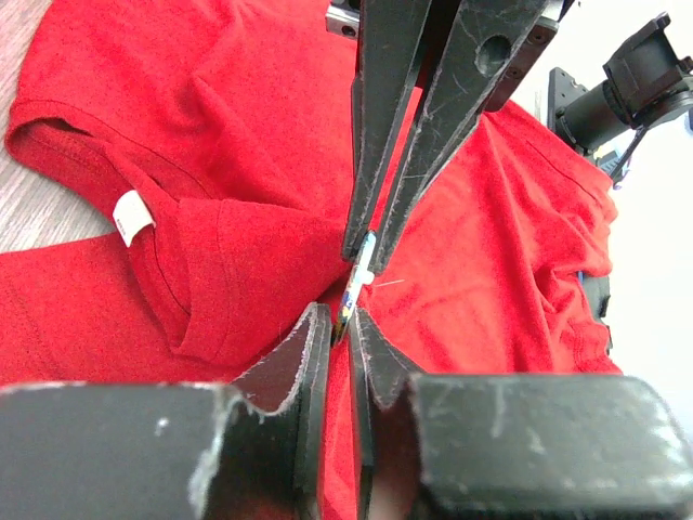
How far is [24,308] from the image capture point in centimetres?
21.7

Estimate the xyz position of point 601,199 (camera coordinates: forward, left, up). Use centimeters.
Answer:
(45.8, -27.6, 6.8)

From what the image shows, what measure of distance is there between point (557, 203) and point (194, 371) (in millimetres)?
393

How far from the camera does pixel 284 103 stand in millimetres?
335

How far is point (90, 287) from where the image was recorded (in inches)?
9.22

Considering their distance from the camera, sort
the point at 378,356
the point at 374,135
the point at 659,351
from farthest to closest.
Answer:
the point at 659,351
the point at 374,135
the point at 378,356

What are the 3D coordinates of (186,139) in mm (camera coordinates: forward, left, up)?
(287, 109, 83)

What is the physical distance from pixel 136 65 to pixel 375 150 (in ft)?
0.789

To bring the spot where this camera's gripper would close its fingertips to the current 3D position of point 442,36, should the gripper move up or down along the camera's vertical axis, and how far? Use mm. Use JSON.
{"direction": "up", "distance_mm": 82}

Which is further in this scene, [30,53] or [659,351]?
[659,351]

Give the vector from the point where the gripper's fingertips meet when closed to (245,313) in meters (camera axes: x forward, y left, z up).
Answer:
(0.067, 0.049, -0.008)

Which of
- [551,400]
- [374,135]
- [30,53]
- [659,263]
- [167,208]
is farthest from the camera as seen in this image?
[659,263]

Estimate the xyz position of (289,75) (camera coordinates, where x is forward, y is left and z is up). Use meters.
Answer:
(0.347, 0.047, 0.153)

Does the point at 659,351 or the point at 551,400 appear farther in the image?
the point at 659,351

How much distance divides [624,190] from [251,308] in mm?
534

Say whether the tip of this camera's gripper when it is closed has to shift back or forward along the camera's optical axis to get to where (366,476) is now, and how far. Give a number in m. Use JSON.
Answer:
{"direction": "back", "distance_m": 0.087}

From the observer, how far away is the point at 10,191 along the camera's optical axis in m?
0.233

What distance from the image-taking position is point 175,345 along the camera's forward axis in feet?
0.760

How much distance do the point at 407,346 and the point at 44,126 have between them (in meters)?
0.272

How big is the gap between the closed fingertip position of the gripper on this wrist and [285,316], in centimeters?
7.2

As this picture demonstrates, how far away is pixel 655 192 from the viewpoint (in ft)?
1.908

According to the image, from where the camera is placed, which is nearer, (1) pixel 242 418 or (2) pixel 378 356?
(1) pixel 242 418

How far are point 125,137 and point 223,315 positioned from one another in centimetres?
14.2

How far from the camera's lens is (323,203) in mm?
323

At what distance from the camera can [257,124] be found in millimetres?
317

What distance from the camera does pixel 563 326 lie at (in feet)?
1.245

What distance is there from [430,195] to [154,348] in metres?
0.254
